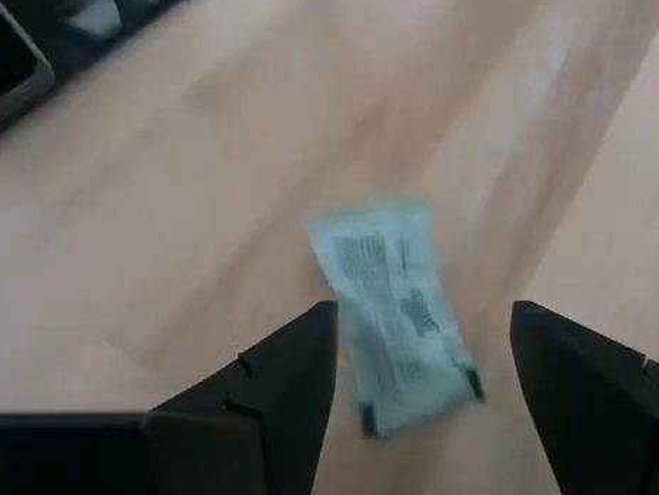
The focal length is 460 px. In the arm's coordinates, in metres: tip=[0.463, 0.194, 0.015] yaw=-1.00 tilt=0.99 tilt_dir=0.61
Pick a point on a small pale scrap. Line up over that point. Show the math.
Small pale scrap: at (415, 374)
Going straight down, the gripper lands at: (421, 333)
Error right in the picture ~ -0.002 m
Error up in the picture ~ -0.011 m
Picture right, in the arm's axes = (cos(yaw), sin(yaw)) = (cos(-1.00), sin(-1.00)) = (0.540, -0.841)
Picture up, in the arm's axes = (-sin(yaw), cos(yaw)) = (0.841, 0.540)
Move = error right * picture right + error up * picture up = -0.002 * (0.540, -0.841) + (-0.011) * (0.841, 0.540) = (-0.010, -0.004) m
New position = tip + move = (0.463, 0.194) + (-0.010, -0.004) = (0.453, 0.190) m
Length of the move = sqrt((-0.010)**2 + (-0.004)**2) = 0.011 m
Already lined up (within 0.02 m)? 0.011 < 0.02, so yes
